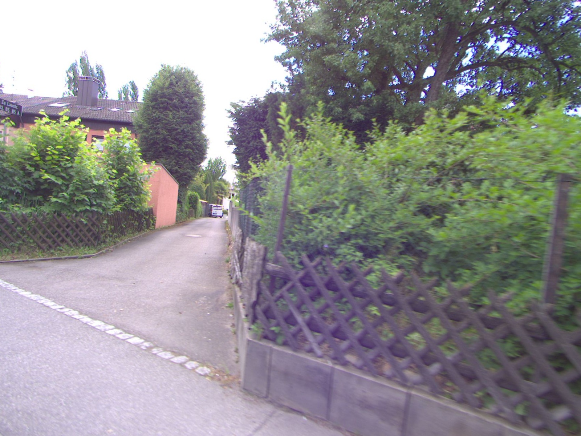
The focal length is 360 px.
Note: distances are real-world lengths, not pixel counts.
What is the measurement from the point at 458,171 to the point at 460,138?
1120mm

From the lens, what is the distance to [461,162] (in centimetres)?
356

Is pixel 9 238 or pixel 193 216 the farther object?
pixel 193 216

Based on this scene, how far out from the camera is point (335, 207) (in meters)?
3.72

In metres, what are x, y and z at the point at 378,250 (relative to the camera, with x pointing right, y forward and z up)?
(0.83, 3.39, -0.29)

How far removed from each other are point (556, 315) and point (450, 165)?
2042 mm

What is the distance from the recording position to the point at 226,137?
10.3 metres

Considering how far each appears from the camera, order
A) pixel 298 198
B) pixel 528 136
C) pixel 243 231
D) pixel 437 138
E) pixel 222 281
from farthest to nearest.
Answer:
pixel 222 281 > pixel 243 231 > pixel 298 198 > pixel 437 138 > pixel 528 136

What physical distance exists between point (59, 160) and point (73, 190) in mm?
849

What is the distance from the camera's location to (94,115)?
26.1 m

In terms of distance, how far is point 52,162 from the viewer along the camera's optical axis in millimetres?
8232

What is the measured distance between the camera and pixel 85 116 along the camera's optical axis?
2579 cm

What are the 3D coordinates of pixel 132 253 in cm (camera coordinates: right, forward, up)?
(-405, 904, -87)

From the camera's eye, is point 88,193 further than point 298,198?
Yes

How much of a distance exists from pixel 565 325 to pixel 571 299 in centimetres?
35

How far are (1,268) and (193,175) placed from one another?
17.9 metres

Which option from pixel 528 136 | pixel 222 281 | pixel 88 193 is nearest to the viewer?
pixel 528 136

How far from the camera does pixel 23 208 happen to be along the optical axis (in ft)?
23.6

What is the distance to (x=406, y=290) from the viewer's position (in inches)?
115

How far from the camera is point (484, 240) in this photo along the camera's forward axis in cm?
306

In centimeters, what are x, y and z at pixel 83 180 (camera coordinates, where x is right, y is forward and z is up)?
(-479, 818, 84)

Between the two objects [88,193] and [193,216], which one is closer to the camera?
[88,193]

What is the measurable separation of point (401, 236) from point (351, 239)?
459 mm
